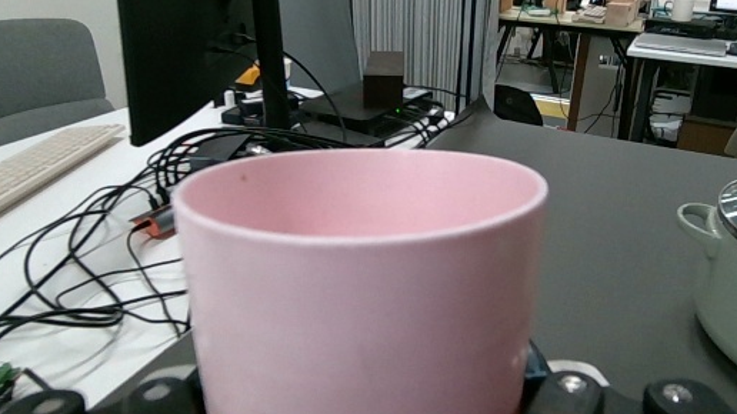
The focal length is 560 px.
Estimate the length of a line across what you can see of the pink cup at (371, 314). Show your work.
Physical size ≈ 5.7 cm
Endpoints: (192, 314), (532, 314)
Apparent size = 532 - 192 = 340 px
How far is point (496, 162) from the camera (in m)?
0.126
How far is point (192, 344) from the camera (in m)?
0.549
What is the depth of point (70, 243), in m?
0.720
